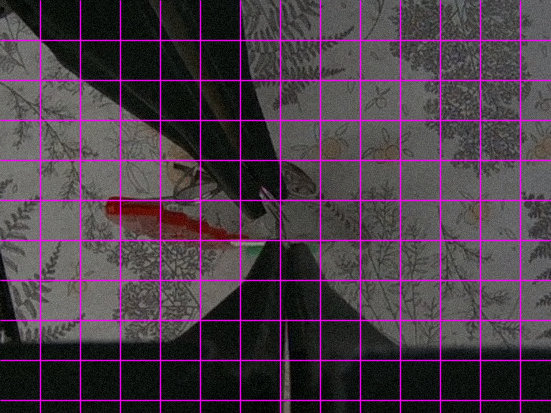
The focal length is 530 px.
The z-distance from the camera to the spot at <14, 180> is 30.4 cm.
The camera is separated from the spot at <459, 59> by 31.4 cm.
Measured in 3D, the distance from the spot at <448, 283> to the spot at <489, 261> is 2.7 cm.
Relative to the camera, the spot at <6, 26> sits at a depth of 31.5 cm.
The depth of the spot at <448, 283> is 29.9 cm.
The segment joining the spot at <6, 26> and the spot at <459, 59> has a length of 27.2 cm.
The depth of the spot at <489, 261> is 30.0 cm.
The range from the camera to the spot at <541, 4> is 31.9 cm.
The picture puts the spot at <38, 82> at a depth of 31.1 cm.
